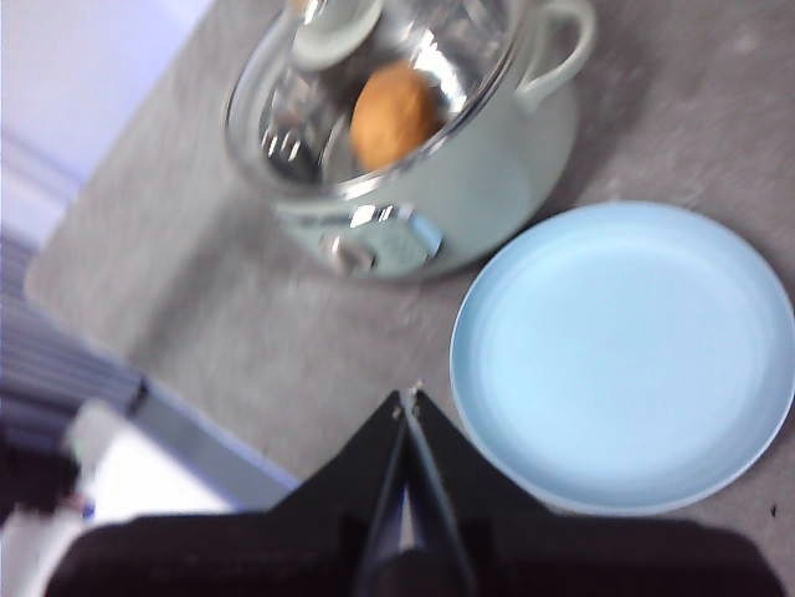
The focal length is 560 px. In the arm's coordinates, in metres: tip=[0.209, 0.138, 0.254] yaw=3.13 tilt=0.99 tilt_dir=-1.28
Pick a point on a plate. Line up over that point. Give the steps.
Plate: pixel (621, 353)
Going straight down, the gripper lands at: (581, 546)
Error right in the picture ≈ 0.044 m
Error up in the picture ≈ 0.110 m
Picture right, in the arm's axes = (cos(yaw), sin(yaw)) = (cos(3.13), sin(3.13)) = (-1.000, 0.012)
Picture up, in the arm's axes = (-sin(yaw), cos(yaw)) = (-0.012, -1.000)
Move = error right × picture right + error up × picture up = 0.044 × (-1.000, 0.012) + 0.110 × (-0.012, -1.000) = (-0.045, -0.109) m
New position = tip + move = (0.209, 0.138) + (-0.045, -0.109) = (0.164, 0.029) m
Length of the move = √((-0.045)² + (-0.109)²) = 0.118 m
Lined up before moving (within 0.02 m)? 0.118 ≥ 0.02, so no
